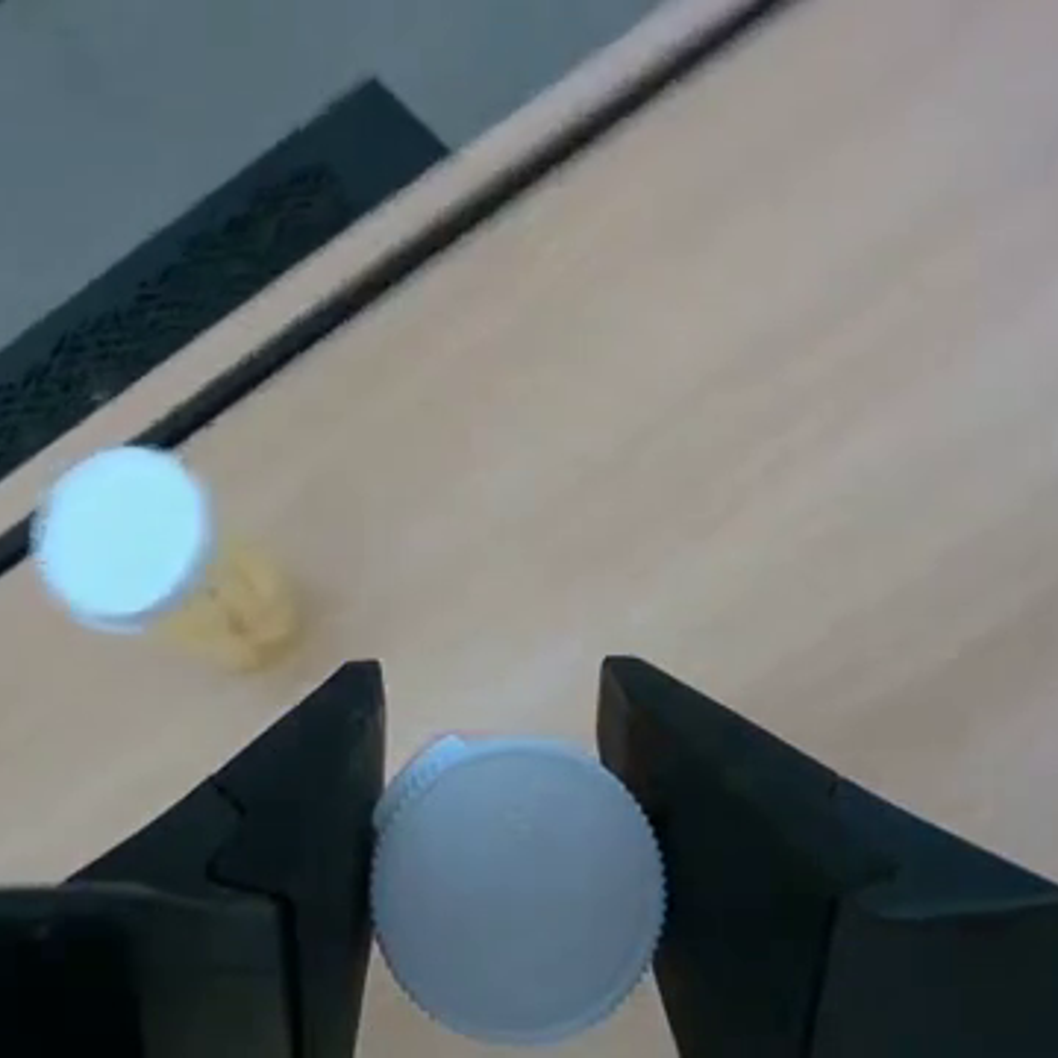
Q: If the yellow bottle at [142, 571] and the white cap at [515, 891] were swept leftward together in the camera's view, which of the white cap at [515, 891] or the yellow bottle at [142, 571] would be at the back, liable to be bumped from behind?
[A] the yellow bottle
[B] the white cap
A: B
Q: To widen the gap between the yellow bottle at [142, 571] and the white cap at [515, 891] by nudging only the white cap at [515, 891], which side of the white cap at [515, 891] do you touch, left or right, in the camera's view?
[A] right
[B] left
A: B
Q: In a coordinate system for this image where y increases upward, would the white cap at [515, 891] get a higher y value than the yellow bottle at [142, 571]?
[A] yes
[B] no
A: B
